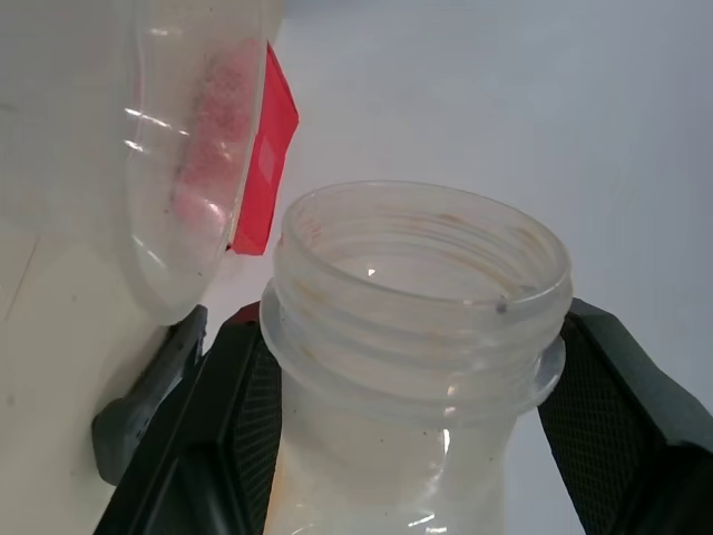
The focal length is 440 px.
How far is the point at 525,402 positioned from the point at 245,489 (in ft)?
0.150

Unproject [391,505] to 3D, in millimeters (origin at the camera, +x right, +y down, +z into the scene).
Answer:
(9, 49, 89)

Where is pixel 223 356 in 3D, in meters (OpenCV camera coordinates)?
(-0.020, 0.014, 0.069)

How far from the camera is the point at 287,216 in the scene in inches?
3.35

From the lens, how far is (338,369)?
0.068 meters

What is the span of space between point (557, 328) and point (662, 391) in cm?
1.7

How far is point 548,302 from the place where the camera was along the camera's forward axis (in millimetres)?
69

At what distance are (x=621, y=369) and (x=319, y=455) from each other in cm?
5.4

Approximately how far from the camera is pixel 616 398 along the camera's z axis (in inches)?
2.51

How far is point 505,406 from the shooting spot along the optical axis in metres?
0.070

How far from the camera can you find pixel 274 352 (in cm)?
7.1

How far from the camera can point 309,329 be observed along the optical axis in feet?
0.225

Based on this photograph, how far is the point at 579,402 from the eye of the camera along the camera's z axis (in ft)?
0.237

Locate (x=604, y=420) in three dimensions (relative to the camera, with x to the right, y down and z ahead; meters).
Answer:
(0.039, 0.024, 0.066)

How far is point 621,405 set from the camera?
0.206ft
